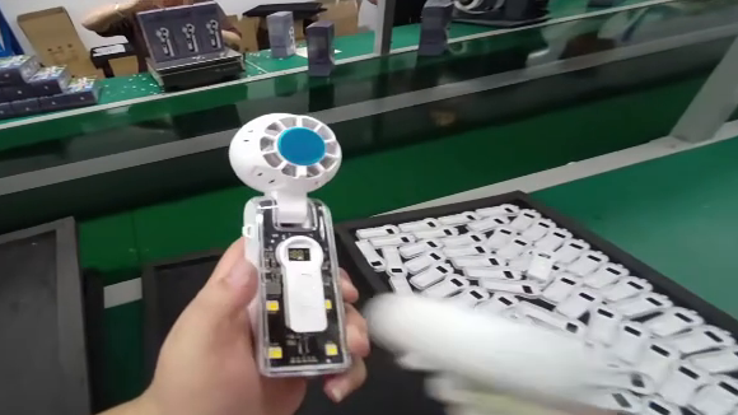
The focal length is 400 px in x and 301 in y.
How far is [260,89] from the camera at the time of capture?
1.32 meters

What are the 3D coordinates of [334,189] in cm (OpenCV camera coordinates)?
(-6.0, -4.2, 75.0)

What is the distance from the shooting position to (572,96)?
6.169 feet

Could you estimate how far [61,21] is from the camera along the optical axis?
2.07 m

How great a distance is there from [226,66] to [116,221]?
0.78m

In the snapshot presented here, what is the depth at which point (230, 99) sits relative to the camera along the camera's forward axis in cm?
128.7

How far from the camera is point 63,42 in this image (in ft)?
6.95

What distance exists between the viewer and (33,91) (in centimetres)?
84.3

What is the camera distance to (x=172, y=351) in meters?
0.17

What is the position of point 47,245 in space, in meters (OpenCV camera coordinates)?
(-0.313, 0.060, 0.336)

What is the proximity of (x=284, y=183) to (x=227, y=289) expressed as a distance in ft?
0.25

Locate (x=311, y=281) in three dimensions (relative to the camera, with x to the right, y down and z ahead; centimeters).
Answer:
(-2.9, 4.8, 21.1)

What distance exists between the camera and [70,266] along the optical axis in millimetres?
308

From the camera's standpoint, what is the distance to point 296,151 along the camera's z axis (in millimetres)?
212
